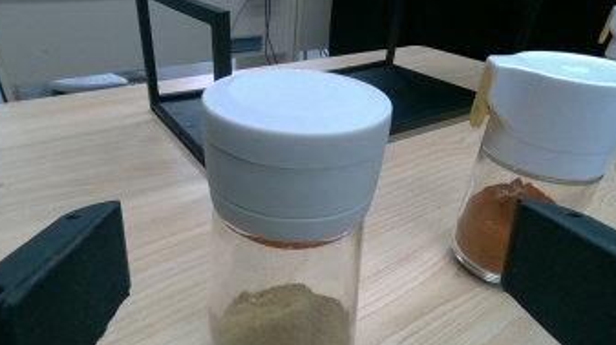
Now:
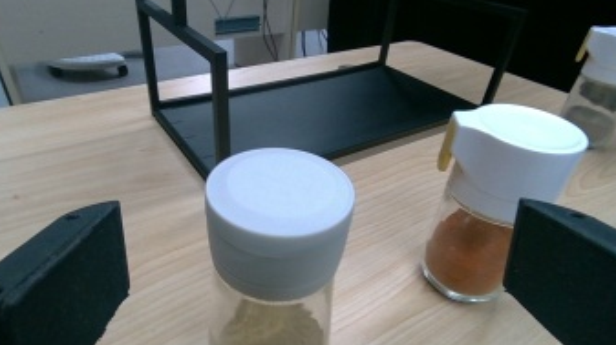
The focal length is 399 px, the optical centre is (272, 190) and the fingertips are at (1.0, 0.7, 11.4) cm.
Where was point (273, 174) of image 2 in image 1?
[289, 86]
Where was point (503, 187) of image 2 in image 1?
[551, 134]
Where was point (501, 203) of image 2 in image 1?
[549, 155]
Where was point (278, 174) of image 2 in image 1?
[294, 86]
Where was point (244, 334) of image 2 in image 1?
[251, 315]
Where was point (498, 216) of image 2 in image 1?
[545, 172]
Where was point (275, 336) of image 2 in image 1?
[288, 315]
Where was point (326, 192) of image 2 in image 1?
[353, 100]
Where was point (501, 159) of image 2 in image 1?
[550, 99]
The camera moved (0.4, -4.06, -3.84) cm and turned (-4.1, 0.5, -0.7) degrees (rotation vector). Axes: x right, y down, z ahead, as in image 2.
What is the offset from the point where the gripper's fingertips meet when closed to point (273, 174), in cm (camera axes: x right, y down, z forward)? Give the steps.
Same point in image 1: (289, 86)
Lens distortion: small
Without the rotation = (289, 86) rotated by (4.1, -0.5, 0.7) degrees = (287, 55)
Shift in y = 55 - 174 = -119 px
Pixels from centre = 55 - 190 = -135 px
Depth = (focal length × move down - pixels from centre × move ahead) / shift = (399 × (-4.06) - (-135) × (-3.84)) / (-119) = (-1619.94 - 518.4) / (-119) = -2138.34 / (-119) = 18.0 cm
Right of the camera = (x - centre x) × depth / focal length = (273 - 272) × 18.0 / 399 = 0.0 cm
Down from the camera = (y - centre y) × depth / focal length = (174 - 190) × 18.0 / 399 = -0.7 cm
Offset = (right, down, depth) - fingertips = (0.0, -0.7, 18.0) - (1.0, 0.7, 11.4) = (-1.0, -1.4, 6.6) cm
Would the fingertips close on that exact spot? no
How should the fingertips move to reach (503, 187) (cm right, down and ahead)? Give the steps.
Same point in image 1: (551, 134)
Lens distortion: small
Without the rotation = (551, 134) rotated by (4.1, -0.5, 0.7) degrees = (550, 108)
Shift in y = 108 - 187 = -79 px
Pixels from centre = 108 - 190 = -82 px
Depth = (focal length × move down - pixels from centre × move ahead) / shift = (399 × (-4.06) - (-82) × (-3.84)) / (-79) = (-1619.94 - 314.88) / (-79) = -1934.82 / (-79) = 24.5 cm
Right of the camera ≈ 14.3 cm
Down from the camera ≈ -0.2 cm
Offset = (right, down, depth) - fingertips = (14.3, -0.2, 24.5) - (1.0, 0.7, 11.4) = (13.3, -0.9, 13.1) cm
Would the fingertips close on that exact spot? no
